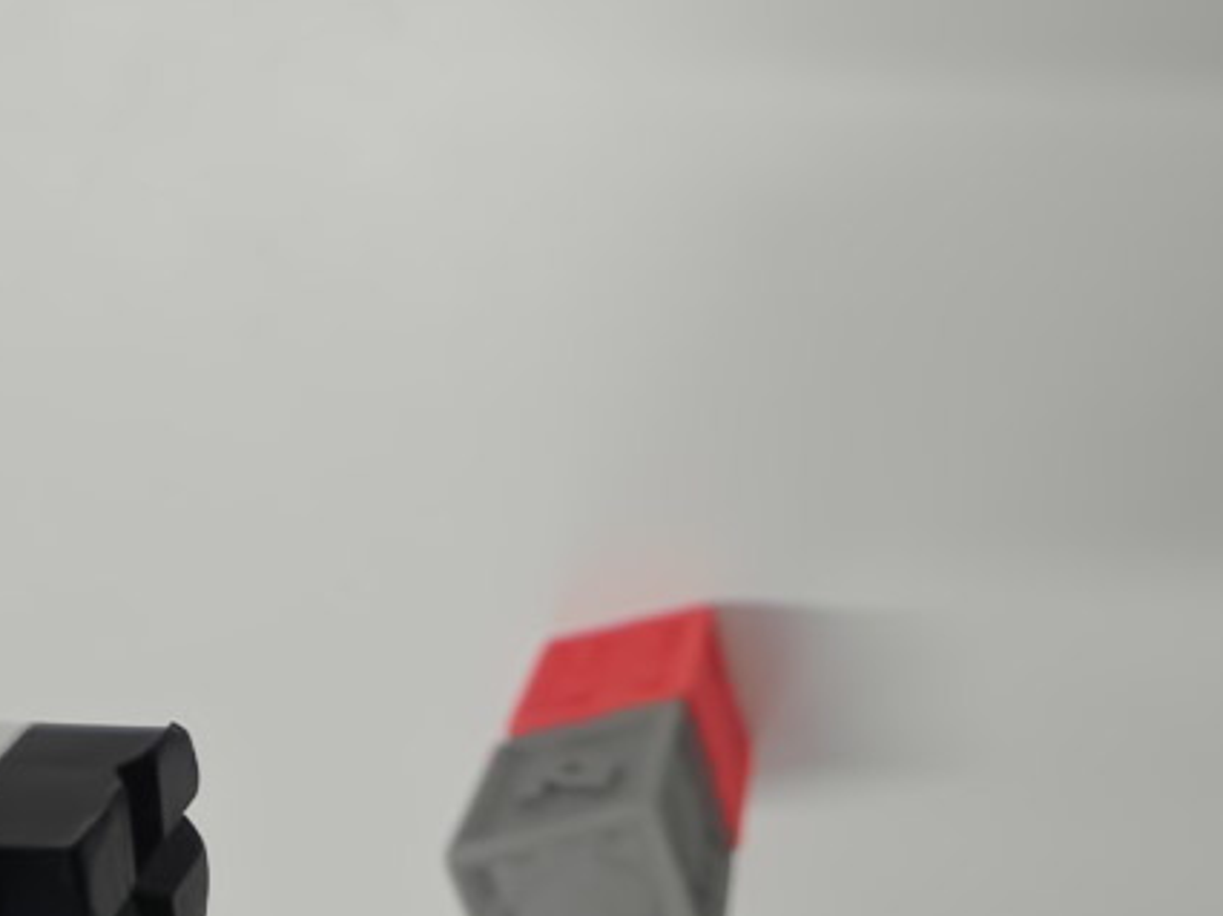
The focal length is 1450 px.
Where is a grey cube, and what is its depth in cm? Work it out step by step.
Pixel: (589, 851)
Edges: (465, 900), (724, 835)
Size in pixels = √((724 − 465)² + (900 − 835)²) = 267 px
Physical size ≈ 7.0 cm
Distance = focal length × physical size / size in pixels = 1450 × 7.0 / 267 = 38.0 cm
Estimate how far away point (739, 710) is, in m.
0.46
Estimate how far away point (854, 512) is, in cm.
43.7
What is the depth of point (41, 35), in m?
0.41
